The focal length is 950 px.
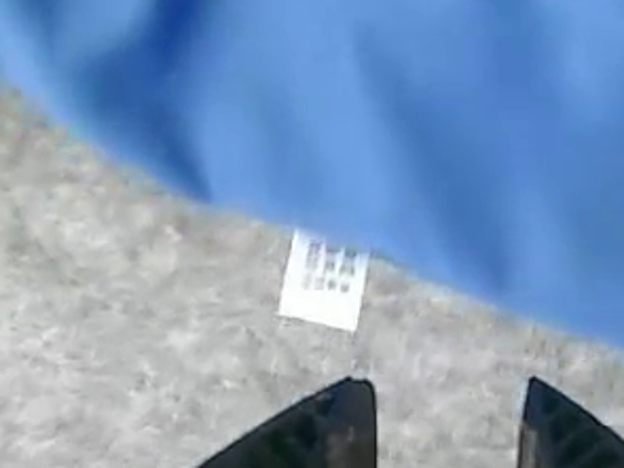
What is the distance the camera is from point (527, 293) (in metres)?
0.183

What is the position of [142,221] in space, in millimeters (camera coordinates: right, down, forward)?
(-33, -2, 197)

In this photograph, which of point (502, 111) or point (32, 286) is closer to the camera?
point (502, 111)

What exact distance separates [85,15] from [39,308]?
68 millimetres

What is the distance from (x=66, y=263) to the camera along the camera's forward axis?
0.207 m

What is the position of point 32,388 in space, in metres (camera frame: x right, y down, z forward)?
(-0.062, 0.035, 0.227)

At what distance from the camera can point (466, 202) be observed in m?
0.176

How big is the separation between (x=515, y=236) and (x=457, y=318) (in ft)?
0.083

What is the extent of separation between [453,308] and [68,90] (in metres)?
0.084

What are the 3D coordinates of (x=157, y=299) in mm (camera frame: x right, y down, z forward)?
(-32, 14, 207)

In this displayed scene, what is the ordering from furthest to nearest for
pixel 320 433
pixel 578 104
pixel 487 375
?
pixel 487 375 > pixel 578 104 > pixel 320 433

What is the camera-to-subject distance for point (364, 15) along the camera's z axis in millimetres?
166

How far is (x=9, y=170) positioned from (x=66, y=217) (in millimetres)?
14

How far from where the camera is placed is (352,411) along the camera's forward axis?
0.416 ft

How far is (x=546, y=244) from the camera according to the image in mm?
178

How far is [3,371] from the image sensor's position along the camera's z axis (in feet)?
0.740

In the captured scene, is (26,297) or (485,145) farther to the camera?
(26,297)

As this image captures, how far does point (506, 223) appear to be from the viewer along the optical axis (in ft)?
0.582

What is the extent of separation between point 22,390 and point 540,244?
0.124 meters

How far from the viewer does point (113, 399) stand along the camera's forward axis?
22.4cm

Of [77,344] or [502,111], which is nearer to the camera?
[502,111]

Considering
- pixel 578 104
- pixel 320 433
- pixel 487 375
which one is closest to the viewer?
pixel 320 433

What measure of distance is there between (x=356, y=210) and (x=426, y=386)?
0.046 metres
